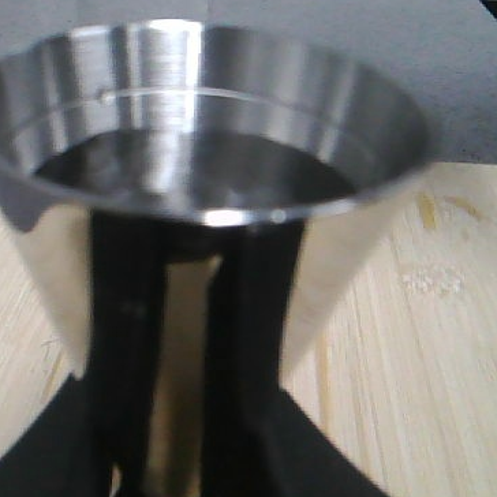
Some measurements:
- left or right to line up w/ the pale wooden board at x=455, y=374?
- right
- If the hand keeps moving straight where it points, how far until the fingertips are level with the pale wooden board?
- 6.3 centimeters
